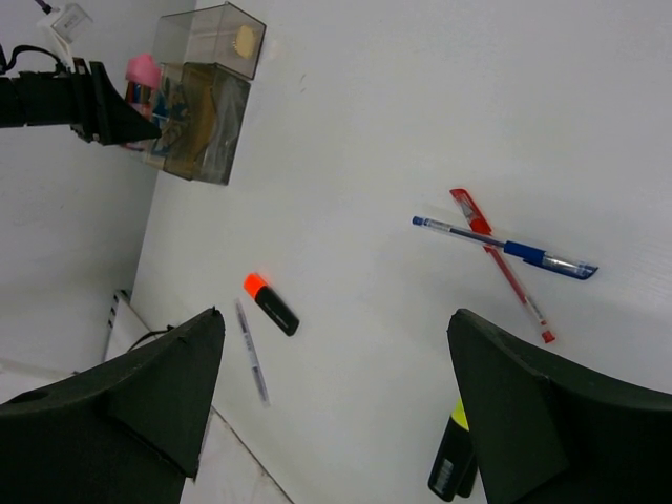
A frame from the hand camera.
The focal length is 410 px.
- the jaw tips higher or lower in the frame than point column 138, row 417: higher
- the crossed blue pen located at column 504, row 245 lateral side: right
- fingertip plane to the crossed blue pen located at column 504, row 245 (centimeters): 13.9
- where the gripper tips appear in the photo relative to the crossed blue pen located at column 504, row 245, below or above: below
